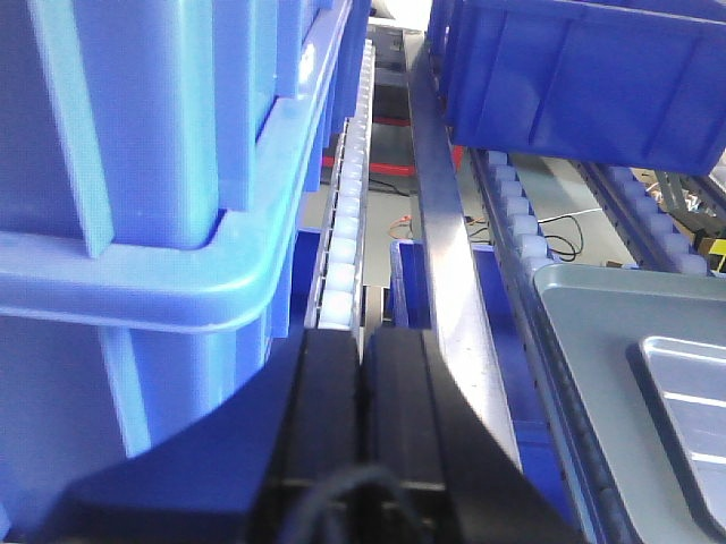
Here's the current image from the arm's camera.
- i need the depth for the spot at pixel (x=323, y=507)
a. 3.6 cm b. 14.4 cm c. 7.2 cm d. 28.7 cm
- c.
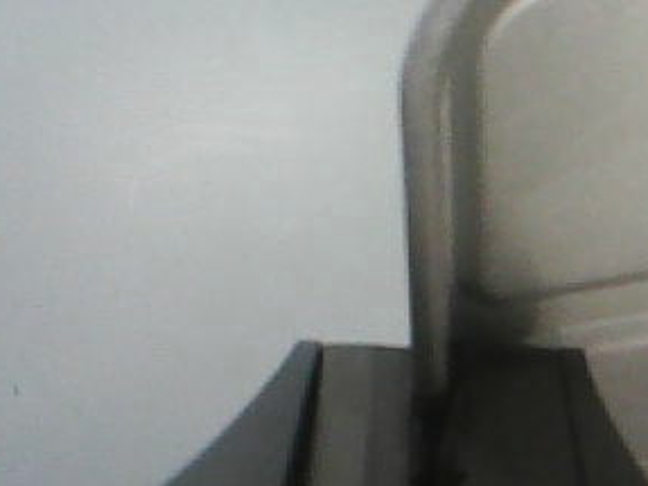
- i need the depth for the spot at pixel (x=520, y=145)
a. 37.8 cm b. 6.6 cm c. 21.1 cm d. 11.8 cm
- d.
